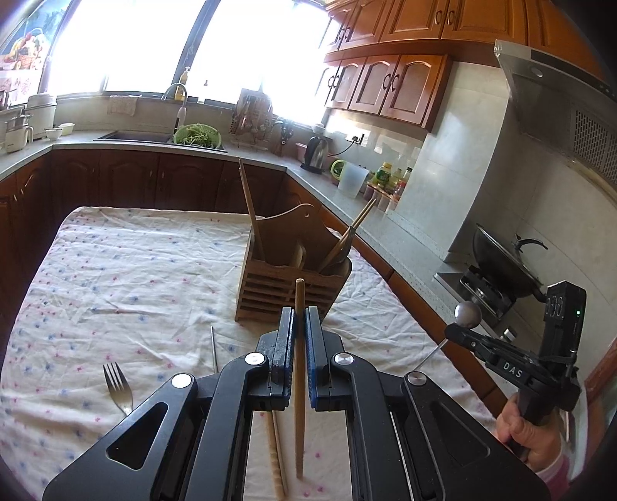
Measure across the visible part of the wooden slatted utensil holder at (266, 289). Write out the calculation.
True size ≈ 15.2 cm
Opposite edges: (243, 260), (351, 266)
Apparent size = √((351 − 243)² + (266 − 260)²) = 108 px
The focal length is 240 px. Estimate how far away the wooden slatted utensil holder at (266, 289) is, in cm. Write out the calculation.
Distance from the camera = focal length × true size ÷ apparent size = 240 × 15.2 ÷ 108 = 33.8 cm
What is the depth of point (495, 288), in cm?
56.7
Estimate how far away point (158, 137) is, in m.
1.22
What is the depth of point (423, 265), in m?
0.68
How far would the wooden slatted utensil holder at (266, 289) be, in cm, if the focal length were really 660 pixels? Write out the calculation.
Distance from the camera = focal length × true size ÷ apparent size = 660 × 15.2 ÷ 108 = 92.9 cm
